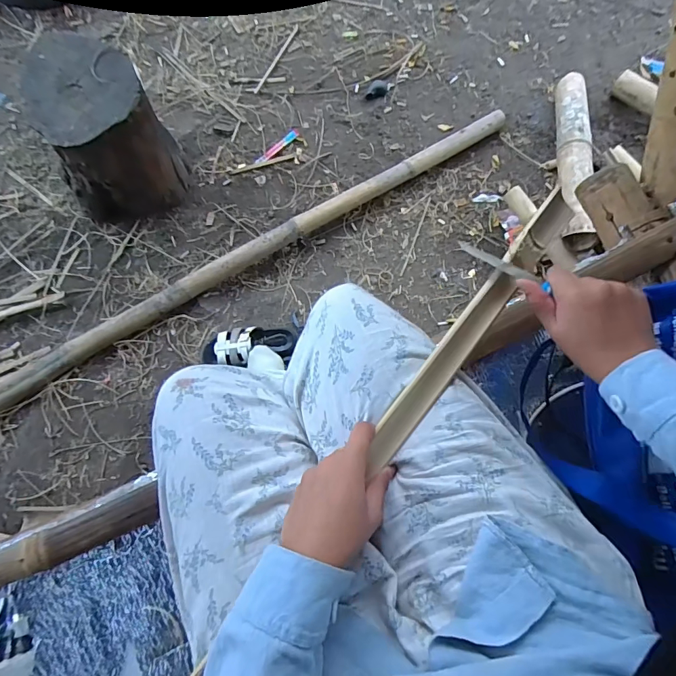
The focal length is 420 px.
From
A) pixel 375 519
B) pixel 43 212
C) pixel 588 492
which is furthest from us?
pixel 43 212

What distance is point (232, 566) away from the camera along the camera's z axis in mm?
377

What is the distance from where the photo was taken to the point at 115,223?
1.18 m

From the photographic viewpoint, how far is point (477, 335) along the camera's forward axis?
1.363 feet

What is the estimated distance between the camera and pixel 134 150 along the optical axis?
99.5cm

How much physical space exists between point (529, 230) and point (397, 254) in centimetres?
79.3

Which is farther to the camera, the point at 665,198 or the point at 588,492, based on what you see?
the point at 665,198

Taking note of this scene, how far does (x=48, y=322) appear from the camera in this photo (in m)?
1.14

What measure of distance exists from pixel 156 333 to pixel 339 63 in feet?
3.30

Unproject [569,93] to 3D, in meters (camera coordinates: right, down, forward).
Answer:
(0.647, -0.685, 1.169)

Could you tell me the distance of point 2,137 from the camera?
130.3 cm

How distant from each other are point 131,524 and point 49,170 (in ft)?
4.04

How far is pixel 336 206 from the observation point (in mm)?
1169

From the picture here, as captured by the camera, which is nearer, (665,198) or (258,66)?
(665,198)

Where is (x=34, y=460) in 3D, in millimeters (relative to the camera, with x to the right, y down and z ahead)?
(-769, 311, 1058)

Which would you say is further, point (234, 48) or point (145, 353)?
point (234, 48)

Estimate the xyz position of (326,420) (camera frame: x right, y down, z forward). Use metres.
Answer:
(-0.011, 0.085, 0.429)

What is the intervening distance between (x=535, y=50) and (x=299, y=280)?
1.03 meters

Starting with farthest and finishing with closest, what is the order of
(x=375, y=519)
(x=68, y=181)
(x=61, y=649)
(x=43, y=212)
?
(x=43, y=212) > (x=68, y=181) > (x=61, y=649) > (x=375, y=519)

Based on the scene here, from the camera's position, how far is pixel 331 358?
0.43 metres

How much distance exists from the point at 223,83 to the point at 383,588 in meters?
1.46

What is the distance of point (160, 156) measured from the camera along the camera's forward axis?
1034 millimetres

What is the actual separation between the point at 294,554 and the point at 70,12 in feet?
5.98
